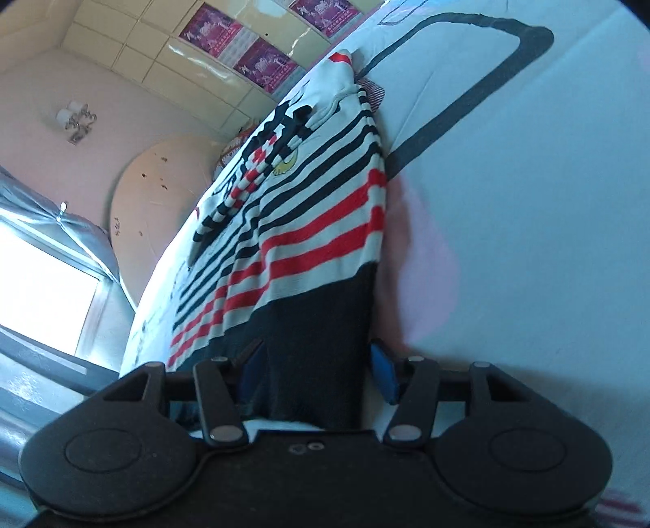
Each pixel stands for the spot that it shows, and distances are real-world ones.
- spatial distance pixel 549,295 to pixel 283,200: 26 cm
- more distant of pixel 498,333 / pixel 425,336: pixel 425,336
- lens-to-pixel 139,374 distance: 8 cm
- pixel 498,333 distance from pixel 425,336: 4 cm
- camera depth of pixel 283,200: 31 cm
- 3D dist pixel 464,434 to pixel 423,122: 22 cm
